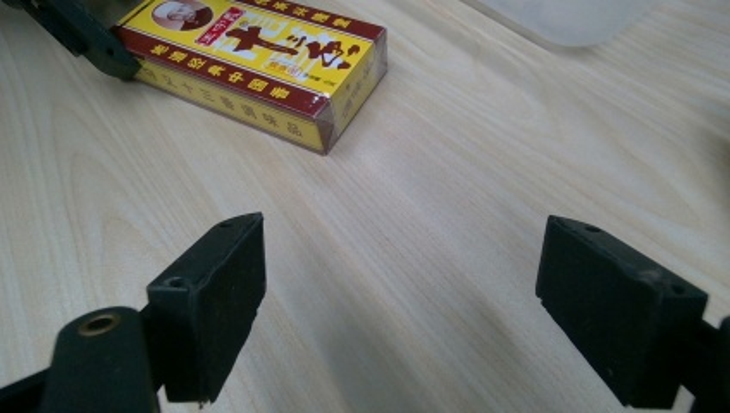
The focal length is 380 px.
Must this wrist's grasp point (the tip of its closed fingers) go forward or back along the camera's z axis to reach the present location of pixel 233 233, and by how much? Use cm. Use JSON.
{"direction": "back", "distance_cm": 3.1}

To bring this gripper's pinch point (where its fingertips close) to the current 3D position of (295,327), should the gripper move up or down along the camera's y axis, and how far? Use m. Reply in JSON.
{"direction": "down", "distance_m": 0.033}

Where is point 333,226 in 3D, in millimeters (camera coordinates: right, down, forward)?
(-12, 7, 141)

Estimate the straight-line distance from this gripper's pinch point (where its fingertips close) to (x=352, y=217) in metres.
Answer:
0.033

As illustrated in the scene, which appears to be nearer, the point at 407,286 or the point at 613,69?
the point at 407,286

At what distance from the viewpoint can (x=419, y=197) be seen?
0.475ft

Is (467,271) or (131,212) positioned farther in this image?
(131,212)

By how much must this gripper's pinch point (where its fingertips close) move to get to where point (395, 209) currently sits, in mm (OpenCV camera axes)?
(3, -6, 30)

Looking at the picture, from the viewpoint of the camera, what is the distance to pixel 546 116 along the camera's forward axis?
0.160m

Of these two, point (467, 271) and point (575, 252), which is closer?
point (575, 252)

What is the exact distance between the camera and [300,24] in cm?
16.5

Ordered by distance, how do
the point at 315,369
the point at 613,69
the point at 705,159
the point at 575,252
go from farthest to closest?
the point at 613,69, the point at 705,159, the point at 315,369, the point at 575,252

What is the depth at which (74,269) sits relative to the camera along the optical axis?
0.460 feet

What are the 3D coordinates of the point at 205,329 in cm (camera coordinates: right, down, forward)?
(-2.7, 2.1, 6.4)

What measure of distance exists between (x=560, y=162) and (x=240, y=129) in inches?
5.39

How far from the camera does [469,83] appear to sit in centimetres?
17.3

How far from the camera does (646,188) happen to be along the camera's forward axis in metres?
0.139

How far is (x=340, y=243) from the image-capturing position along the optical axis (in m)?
0.137

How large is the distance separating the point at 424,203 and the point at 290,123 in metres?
0.063

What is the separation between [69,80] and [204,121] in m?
0.089

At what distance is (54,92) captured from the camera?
193 mm

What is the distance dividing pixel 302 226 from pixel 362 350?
0.165 feet

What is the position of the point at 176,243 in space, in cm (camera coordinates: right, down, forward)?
(-7.2, 1.4, 14.2)

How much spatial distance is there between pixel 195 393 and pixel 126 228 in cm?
10.8

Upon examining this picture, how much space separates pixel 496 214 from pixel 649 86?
9.9cm

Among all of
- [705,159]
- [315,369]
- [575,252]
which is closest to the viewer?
[575,252]

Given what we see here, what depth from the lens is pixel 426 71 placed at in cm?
17.9
